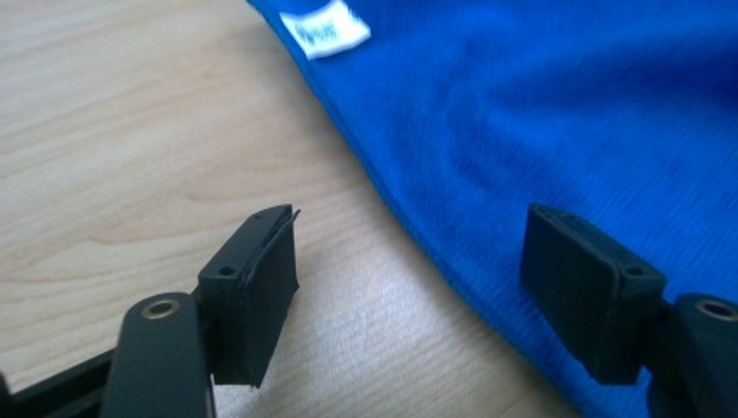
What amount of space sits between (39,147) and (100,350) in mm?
80

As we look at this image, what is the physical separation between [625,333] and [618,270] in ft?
0.038

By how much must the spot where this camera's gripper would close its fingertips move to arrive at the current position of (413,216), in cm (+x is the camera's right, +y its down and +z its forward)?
(0.4, -0.4, 0.6)

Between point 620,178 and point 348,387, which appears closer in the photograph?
point 348,387

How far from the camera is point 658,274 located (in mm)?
63

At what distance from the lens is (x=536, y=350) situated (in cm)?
10.1

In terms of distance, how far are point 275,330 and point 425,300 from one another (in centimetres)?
4.6

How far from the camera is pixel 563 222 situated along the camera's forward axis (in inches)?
3.25

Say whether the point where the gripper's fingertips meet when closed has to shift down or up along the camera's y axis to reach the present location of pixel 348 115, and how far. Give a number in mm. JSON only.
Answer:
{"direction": "up", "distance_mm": 39}

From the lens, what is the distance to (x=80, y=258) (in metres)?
0.111

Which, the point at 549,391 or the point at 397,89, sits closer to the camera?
the point at 549,391

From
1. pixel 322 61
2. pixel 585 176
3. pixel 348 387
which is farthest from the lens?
pixel 322 61

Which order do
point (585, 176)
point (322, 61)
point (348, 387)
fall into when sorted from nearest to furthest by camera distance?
point (348, 387) < point (585, 176) < point (322, 61)

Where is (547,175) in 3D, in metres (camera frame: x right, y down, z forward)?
(0.059, -0.011, 0.122)

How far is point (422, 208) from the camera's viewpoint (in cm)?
12.0

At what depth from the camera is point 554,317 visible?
0.081m

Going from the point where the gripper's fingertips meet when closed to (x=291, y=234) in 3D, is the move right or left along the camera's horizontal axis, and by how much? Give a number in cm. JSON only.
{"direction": "left", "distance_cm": 2.9}

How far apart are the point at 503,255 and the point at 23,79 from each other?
0.621 feet

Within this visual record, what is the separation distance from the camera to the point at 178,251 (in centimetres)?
11.3

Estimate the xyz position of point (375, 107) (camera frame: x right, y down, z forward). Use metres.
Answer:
(0.003, -0.037, 0.137)

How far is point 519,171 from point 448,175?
0.080ft

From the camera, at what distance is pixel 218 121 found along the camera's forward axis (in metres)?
0.138

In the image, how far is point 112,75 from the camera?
0.148 meters

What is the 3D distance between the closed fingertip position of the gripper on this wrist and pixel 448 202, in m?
0.019

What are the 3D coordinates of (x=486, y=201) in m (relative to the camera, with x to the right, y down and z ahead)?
(0.038, -0.002, 0.122)

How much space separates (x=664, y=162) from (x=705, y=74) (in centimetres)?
4.2
